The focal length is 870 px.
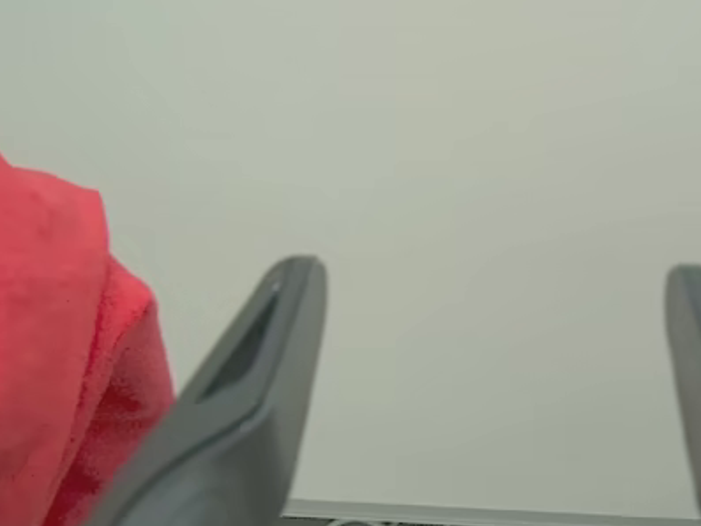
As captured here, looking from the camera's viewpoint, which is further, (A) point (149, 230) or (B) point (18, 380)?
(A) point (149, 230)

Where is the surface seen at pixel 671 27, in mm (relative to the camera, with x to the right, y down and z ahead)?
(220, -164, 570)

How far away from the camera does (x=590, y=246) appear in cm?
65.1

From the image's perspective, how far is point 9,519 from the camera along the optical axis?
17.2 cm

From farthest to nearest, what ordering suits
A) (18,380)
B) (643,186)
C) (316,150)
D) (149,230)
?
1. (149,230)
2. (316,150)
3. (643,186)
4. (18,380)

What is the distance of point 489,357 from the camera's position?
71.5 cm

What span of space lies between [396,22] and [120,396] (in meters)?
0.475

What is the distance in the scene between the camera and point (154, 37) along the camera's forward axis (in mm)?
685

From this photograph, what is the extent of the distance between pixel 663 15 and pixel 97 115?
0.443 meters

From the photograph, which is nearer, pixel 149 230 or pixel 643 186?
pixel 643 186

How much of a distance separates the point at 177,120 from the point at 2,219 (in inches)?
21.60

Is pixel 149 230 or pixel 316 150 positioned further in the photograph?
pixel 149 230

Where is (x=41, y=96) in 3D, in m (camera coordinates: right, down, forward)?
(-0.243, -0.133, 0.734)

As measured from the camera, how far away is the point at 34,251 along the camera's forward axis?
0.579 ft

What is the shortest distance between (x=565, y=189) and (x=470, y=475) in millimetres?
282

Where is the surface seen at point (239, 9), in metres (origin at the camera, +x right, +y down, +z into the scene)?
(-0.082, -0.188, 0.658)

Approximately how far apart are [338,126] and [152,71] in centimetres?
14.9

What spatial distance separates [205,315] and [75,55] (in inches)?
9.17

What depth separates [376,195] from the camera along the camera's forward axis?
0.685m

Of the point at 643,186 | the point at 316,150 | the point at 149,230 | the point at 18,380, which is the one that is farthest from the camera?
the point at 149,230

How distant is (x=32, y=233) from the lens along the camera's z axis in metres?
0.179

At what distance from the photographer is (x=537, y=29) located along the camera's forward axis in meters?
0.599

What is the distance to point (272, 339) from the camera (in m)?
0.096
